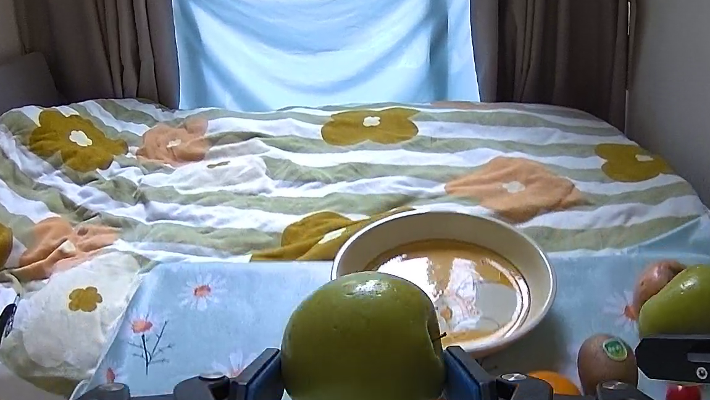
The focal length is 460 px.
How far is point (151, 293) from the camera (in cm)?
44.5
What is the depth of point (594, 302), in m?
0.399
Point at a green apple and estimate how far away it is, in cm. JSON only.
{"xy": [362, 365], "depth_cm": 12.0}
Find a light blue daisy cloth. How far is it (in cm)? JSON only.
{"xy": [194, 317], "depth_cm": 41.7}
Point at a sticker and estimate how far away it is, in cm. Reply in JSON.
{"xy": [616, 350], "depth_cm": 30.3}
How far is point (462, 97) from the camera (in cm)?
164.4
